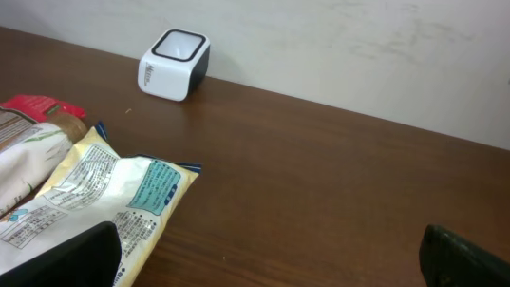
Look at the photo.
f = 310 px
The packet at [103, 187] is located 9.7 inches from the end effector's fingertips.
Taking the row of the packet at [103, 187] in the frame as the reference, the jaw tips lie below it.
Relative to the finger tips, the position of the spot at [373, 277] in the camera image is lower.
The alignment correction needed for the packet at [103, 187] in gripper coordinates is 6.1 inches left and 3.9 inches down.
